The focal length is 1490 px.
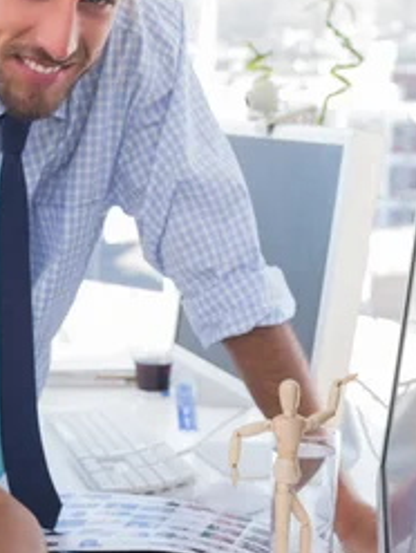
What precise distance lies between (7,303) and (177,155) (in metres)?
0.36

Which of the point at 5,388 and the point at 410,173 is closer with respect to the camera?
the point at 5,388

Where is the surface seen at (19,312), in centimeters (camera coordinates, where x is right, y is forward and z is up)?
(-24, 193, -5)

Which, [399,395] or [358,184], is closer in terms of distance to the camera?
[399,395]

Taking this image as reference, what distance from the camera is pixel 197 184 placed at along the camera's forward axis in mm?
2143

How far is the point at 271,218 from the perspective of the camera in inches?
91.5

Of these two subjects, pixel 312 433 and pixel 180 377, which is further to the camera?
pixel 180 377

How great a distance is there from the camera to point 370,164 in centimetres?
203

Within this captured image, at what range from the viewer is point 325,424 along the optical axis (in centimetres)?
163

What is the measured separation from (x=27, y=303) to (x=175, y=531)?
40 cm

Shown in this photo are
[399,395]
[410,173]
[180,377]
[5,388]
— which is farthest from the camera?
[410,173]

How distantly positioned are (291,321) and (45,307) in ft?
1.21

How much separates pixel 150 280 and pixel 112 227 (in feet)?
0.99

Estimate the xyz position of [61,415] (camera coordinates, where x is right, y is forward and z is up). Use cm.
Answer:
(-24, 246, -23)

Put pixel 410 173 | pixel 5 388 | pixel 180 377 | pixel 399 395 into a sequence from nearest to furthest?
1. pixel 399 395
2. pixel 5 388
3. pixel 180 377
4. pixel 410 173

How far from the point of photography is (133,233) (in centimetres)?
494

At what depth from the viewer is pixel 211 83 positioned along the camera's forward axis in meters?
5.01

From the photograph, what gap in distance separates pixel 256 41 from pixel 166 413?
2532mm

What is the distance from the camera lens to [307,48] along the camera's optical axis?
4824 millimetres

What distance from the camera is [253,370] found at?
2.10 meters

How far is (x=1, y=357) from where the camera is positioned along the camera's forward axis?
75.4 inches

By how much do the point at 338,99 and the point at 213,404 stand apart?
7.20ft

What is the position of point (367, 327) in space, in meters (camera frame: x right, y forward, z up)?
(0.51, 4.77, -0.16)
